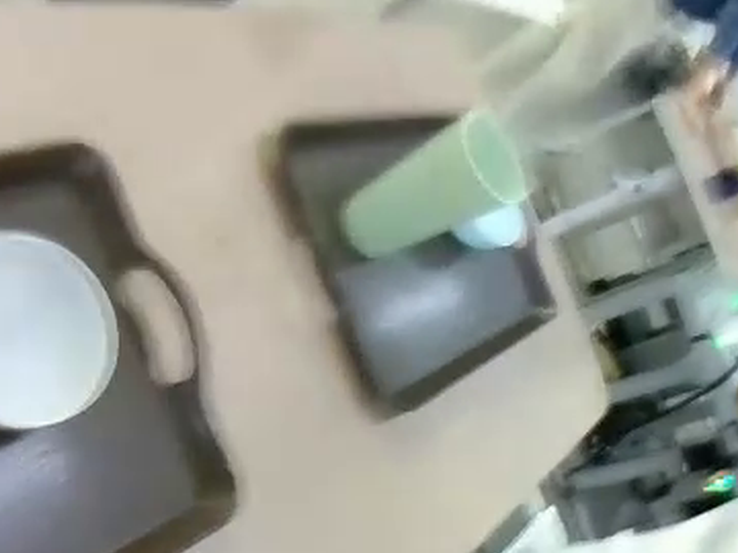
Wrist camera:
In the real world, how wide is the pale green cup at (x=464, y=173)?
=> Best guess: 75 mm.
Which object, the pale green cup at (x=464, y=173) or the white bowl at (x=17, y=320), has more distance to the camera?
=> The pale green cup sits farther back.
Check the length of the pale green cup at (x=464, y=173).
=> Around 175 mm, longest side.
